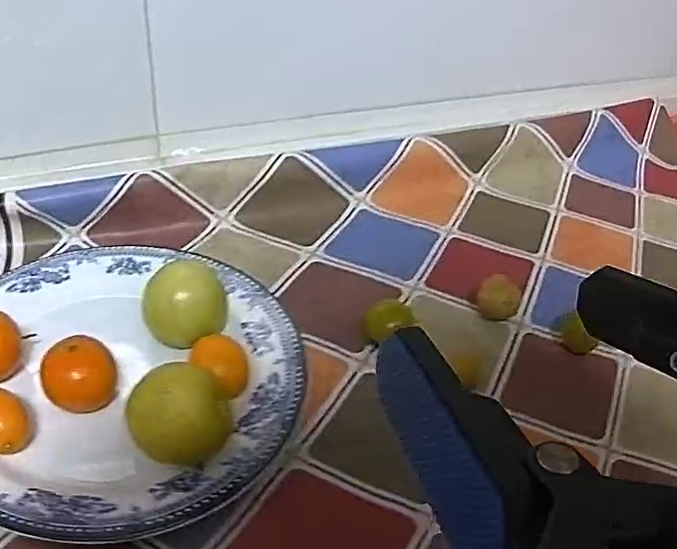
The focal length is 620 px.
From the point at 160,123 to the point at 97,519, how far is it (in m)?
0.29

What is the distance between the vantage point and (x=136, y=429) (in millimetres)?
258

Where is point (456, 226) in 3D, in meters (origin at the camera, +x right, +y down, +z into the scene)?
(0.091, -0.034, 0.463)

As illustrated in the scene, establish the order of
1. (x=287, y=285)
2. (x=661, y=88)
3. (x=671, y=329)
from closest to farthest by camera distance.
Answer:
(x=671, y=329), (x=287, y=285), (x=661, y=88)

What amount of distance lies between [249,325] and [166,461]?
0.11 m

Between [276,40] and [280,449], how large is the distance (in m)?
0.28

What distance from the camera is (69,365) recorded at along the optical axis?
0.28 m

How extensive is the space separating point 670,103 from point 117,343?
64.4 centimetres

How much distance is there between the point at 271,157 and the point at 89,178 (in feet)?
0.43

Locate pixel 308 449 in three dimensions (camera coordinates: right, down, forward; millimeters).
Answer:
(-11, 86, 296)

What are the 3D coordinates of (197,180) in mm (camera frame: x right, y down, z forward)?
(-100, -67, 425)

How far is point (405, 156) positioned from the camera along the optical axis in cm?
47.5

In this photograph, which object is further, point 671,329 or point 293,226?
point 293,226

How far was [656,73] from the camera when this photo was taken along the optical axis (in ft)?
2.00

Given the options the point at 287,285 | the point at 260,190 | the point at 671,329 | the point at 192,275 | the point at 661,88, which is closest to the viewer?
the point at 671,329

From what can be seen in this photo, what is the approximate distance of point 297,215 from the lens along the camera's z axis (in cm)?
45.3

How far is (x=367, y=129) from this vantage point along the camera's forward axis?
0.49 metres

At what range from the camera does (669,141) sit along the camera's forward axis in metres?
0.58

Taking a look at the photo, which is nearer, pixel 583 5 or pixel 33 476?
pixel 33 476

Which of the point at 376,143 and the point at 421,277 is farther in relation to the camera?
the point at 376,143

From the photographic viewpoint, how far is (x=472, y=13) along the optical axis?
46.8 cm

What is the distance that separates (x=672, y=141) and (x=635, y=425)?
38.9cm

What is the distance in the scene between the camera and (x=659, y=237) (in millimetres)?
467
